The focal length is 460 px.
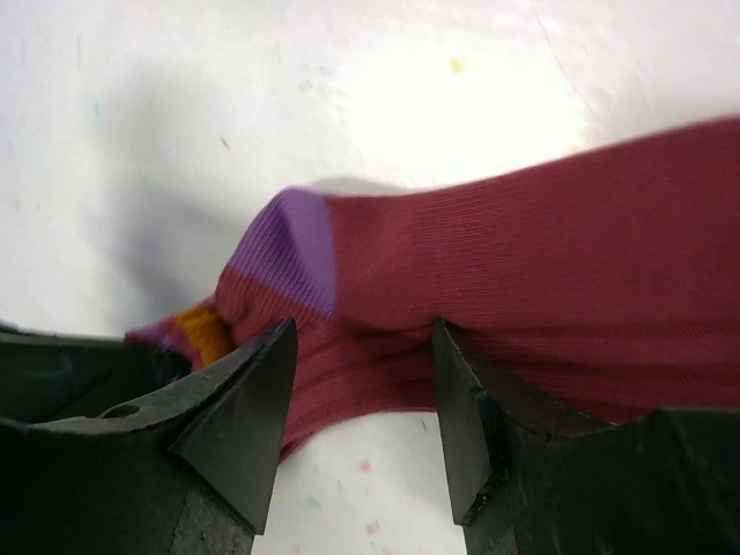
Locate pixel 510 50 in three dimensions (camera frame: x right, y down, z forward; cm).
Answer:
(3.7, -6.4, 12.9)

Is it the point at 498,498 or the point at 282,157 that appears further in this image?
the point at 282,157

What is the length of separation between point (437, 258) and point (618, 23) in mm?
76

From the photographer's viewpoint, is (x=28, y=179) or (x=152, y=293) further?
(x=28, y=179)

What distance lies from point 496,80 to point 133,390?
18.2cm

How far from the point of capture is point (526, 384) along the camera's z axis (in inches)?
3.62

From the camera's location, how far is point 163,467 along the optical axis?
61 mm

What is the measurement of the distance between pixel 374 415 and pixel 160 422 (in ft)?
0.380

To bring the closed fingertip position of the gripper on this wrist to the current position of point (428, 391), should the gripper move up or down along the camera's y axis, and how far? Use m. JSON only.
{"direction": "down", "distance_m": 0.021}

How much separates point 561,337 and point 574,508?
0.246ft

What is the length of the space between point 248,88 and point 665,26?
144 millimetres

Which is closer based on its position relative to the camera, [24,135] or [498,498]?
[498,498]

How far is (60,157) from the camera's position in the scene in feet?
0.885

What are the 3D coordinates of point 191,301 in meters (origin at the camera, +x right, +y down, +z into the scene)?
(-0.093, 0.013, 0.223)

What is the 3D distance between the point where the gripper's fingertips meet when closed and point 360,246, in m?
0.028

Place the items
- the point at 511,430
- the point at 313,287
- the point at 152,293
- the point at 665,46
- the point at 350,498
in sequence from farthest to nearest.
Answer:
the point at 152,293
the point at 350,498
the point at 313,287
the point at 665,46
the point at 511,430

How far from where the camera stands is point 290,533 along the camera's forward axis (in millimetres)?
212

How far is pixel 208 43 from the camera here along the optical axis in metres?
0.190

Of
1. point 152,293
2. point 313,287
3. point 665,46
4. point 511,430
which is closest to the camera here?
point 511,430

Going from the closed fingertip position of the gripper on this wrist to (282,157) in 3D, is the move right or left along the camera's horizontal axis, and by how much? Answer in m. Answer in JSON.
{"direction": "left", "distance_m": 0.033}

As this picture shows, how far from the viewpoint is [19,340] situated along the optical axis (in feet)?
0.559

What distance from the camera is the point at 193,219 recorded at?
21.3 centimetres

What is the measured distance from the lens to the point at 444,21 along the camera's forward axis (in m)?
0.137

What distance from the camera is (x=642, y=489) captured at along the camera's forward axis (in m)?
0.036

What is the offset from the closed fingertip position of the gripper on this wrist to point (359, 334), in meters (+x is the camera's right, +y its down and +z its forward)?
(-0.002, 0.002, 0.008)

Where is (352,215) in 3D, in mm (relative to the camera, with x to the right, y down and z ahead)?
(-9, -20, 152)

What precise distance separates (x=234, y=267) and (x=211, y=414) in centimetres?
10.1
